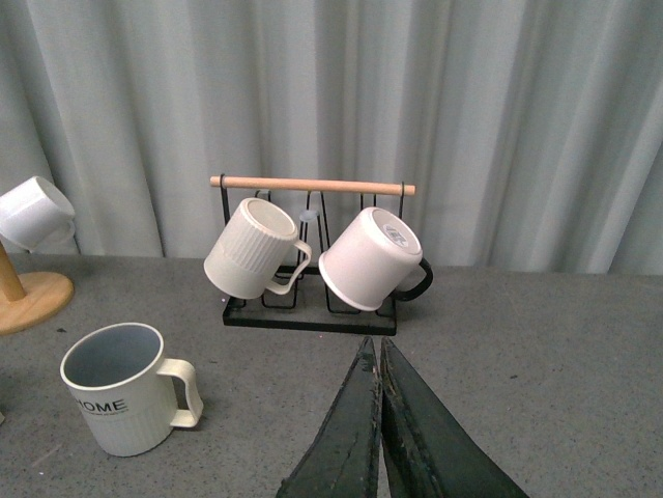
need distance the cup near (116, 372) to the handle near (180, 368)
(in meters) 0.088 meters
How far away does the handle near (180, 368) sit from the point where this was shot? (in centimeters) 35.8 centimeters
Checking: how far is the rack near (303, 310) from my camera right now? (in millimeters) 566 millimeters
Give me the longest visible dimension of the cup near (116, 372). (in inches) 4.7 inches
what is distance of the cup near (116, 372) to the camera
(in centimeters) 39.7 centimeters
